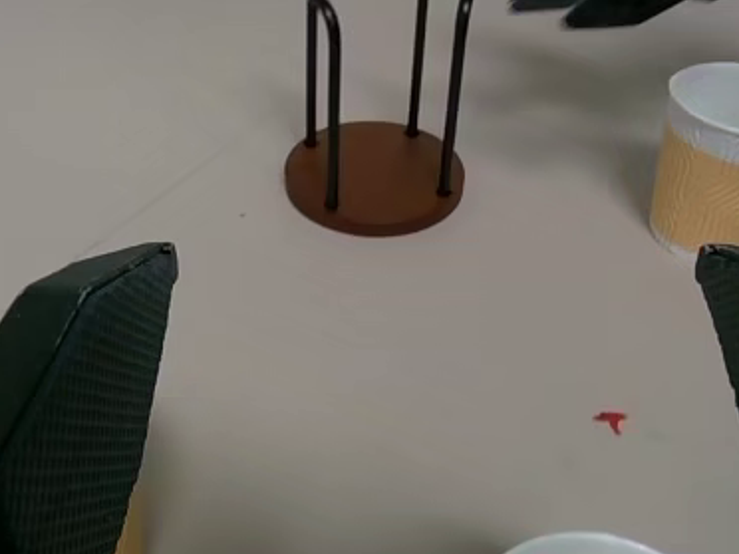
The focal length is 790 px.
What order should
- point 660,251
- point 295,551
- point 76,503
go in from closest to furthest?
point 76,503, point 295,551, point 660,251

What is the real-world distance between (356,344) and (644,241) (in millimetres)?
166

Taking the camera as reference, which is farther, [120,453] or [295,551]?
[295,551]

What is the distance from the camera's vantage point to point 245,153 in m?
0.467

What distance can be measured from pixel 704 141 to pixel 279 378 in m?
0.220

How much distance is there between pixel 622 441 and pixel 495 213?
0.150 m

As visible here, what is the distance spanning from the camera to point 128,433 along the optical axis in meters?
0.086

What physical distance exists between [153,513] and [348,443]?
3.05 inches

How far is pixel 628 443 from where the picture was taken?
1.046 ft

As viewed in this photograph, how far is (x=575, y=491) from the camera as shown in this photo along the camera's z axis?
30.3cm

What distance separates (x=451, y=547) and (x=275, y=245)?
0.595 ft

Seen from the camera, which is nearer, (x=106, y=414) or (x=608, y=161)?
(x=106, y=414)

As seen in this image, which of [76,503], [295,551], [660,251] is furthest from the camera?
[660,251]

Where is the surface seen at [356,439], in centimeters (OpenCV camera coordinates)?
(-0.5, 6.4, 31.9)

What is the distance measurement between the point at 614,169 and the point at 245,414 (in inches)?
10.26

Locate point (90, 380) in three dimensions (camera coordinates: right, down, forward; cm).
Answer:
(-2.6, 1.0, 7.4)

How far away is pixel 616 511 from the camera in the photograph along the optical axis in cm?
29.6

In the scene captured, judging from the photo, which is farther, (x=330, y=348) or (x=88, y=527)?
(x=330, y=348)

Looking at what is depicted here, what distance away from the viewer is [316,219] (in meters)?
0.415

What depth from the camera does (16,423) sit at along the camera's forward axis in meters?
0.062

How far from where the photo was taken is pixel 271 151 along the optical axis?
46.8 centimetres

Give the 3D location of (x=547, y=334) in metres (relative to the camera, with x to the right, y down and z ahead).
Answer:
(0.081, 0.026, 0.362)

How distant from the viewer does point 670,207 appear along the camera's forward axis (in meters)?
0.392
